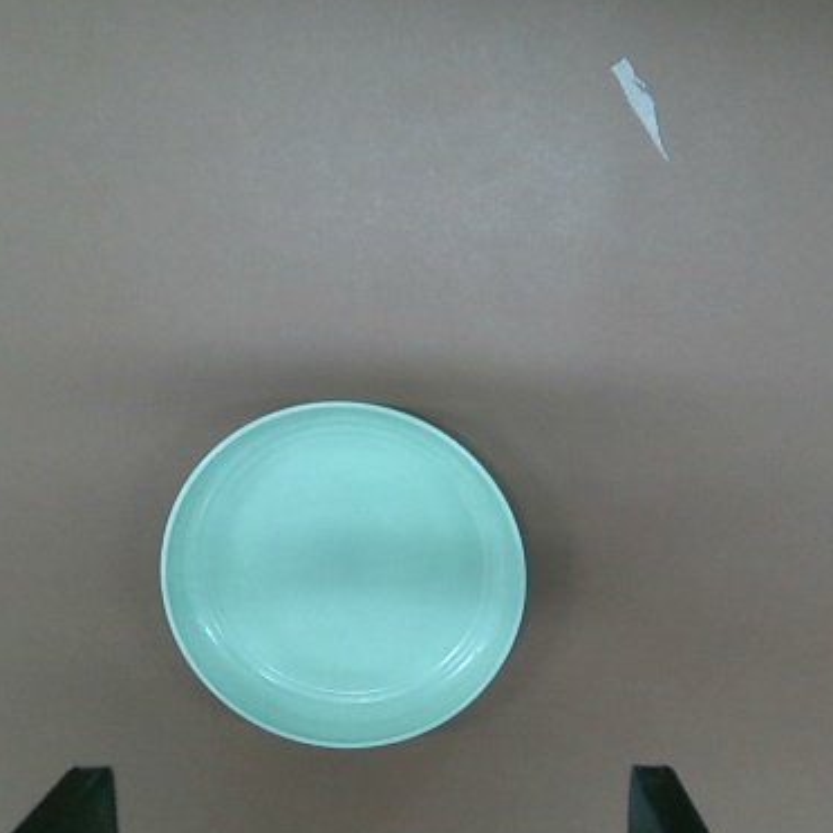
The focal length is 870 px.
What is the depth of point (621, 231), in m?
0.455
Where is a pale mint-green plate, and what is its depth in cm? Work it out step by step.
Pixel: (345, 576)
Endpoints: (162, 575), (525, 575)
Span in pixels = 525 - 162 = 363 px
Real span: about 19.8 cm
Depth = focal length * real span / span in pixels = 870 * 19.8 / 363 = 47.5 cm
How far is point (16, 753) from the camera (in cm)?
52.5
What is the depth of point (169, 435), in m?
0.483
